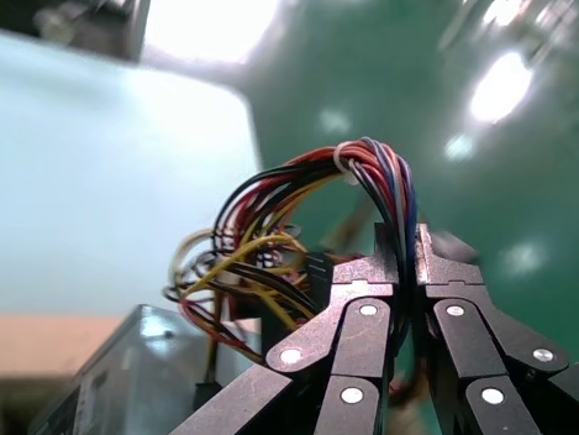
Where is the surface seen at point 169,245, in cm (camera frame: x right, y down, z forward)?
(-16.3, 4.0, 78.3)

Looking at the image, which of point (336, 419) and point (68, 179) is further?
point (68, 179)

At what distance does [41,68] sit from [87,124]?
0.137m

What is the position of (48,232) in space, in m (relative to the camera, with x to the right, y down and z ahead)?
(-0.301, 0.021, 0.730)

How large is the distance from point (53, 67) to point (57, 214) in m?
0.318

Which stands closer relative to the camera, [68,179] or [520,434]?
[520,434]

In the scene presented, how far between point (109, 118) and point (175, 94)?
0.149 meters

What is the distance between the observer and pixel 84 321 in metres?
0.437

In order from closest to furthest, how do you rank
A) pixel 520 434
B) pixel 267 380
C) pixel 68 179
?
1. pixel 520 434
2. pixel 267 380
3. pixel 68 179

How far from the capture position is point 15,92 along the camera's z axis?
87.7 centimetres

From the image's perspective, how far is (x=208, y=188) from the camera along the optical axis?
88.5 centimetres

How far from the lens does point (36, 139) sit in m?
0.826

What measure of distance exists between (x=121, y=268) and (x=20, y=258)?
0.113 meters

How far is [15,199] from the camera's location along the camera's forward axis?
2.447 ft

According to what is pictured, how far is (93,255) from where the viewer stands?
0.730 m

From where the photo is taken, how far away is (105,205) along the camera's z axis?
790 mm

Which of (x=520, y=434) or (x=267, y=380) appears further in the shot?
(x=267, y=380)

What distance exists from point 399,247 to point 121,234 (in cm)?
67.6

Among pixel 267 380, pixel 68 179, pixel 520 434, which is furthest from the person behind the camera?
pixel 68 179

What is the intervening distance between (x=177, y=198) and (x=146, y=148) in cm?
10.8

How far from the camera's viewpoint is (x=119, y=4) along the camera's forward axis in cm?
167.1

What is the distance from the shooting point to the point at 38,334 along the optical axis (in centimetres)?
40.4

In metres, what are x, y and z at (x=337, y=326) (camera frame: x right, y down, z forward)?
(0.010, 0.023, 0.111)
